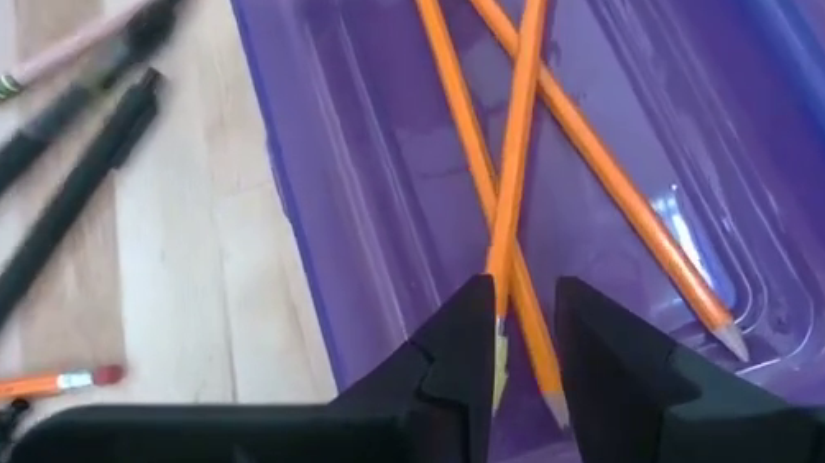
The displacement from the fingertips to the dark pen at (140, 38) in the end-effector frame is six inches left, two inches up and five inches forward.
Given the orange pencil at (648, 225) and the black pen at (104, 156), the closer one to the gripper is the orange pencil.
